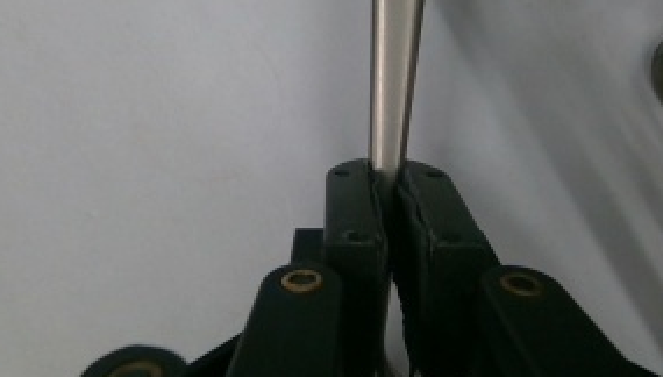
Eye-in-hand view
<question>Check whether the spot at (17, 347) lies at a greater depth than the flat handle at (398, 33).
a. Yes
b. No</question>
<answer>a</answer>
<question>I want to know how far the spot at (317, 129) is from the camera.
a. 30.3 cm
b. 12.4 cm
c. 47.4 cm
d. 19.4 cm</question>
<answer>b</answer>
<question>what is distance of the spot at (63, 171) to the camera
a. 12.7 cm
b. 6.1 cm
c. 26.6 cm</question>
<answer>a</answer>
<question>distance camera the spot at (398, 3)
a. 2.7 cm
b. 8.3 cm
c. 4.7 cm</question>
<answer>b</answer>
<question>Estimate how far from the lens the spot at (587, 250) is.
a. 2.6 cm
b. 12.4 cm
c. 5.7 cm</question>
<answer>b</answer>
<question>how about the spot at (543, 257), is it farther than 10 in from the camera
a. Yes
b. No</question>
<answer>b</answer>
